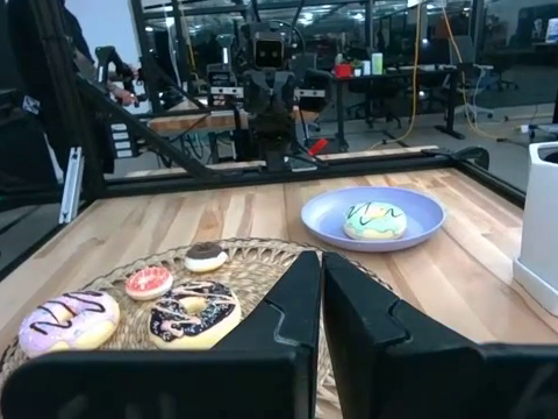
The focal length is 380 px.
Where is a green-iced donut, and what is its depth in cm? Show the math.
Location: (376, 219)
Edge pixels: (345, 221), (406, 221)
Apparent size = 406 − 345 = 61 px
Real size ≈ 7.8 cm
Distance = focal length × real size ÷ apparent size = 380 × 7.8 ÷ 61 = 48.6 cm
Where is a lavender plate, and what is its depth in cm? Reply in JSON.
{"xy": [323, 210], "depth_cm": 58.3}
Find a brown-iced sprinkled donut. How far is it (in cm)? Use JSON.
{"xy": [194, 314], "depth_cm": 32.8}
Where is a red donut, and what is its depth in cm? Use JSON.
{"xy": [148, 284], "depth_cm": 40.3}
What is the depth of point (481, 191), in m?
0.637
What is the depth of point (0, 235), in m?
2.544
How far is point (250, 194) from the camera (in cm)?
71.1
